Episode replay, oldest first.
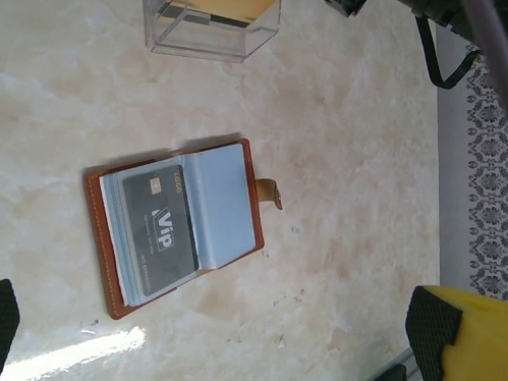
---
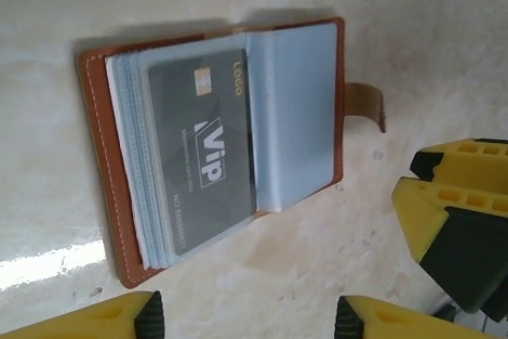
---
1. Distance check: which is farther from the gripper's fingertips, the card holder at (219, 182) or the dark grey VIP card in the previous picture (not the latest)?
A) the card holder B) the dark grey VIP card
A
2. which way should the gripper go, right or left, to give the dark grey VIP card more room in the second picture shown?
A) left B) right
B
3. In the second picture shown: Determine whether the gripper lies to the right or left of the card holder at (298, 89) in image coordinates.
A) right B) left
B
